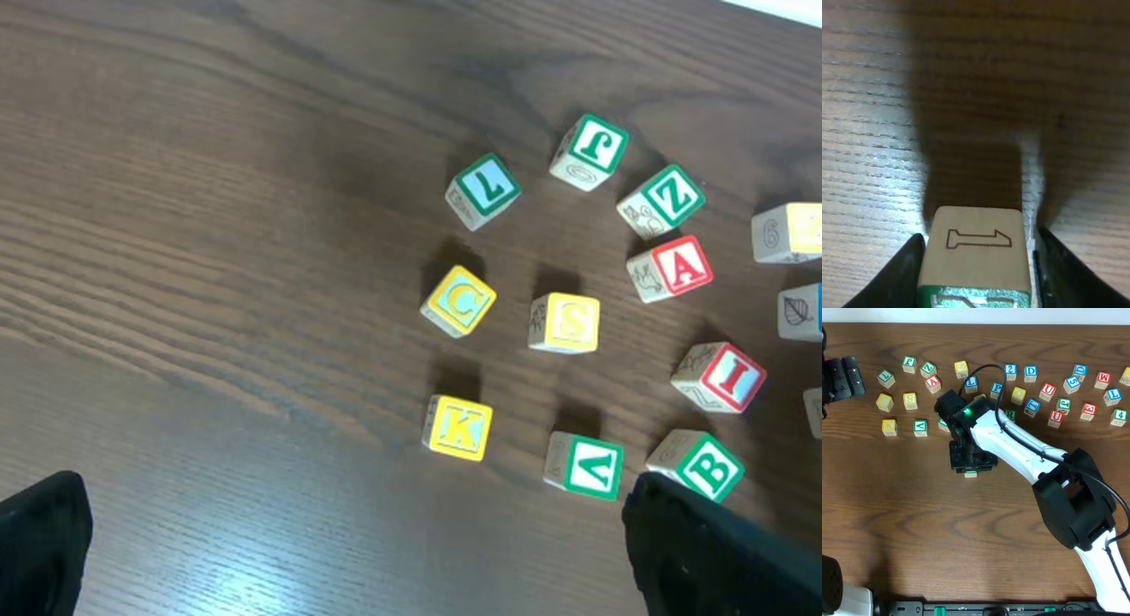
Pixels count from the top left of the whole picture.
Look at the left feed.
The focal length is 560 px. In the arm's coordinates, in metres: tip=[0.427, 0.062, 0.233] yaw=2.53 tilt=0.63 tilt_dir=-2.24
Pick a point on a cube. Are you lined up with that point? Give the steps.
Cube: at (672, 271)
Spot straight below the gripper: (331, 434)
Gap right in the image ≈ 0.194 m
Gap up in the image ≈ 0.096 m
Image right, in the arm's axes = (cos(yaw), sin(yaw)) = (cos(2.53), sin(2.53)) = (-0.819, 0.574)
Image up, in the arm's axes = (-sin(yaw), cos(yaw)) = (-0.574, -0.819)
Move = gap right × image right + gap up × image up = 0.194 × (-0.819, 0.574) + 0.096 × (-0.574, -0.819) = (-0.214, 0.033) m
New position = tip + move = (0.427, 0.062) + (-0.214, 0.033) = (0.213, 0.095) m
Length of the move = √((-0.214)² + 0.033²) = 0.217 m
Lined up (within 0.02 m)? 0.217 ≥ 0.02, so no
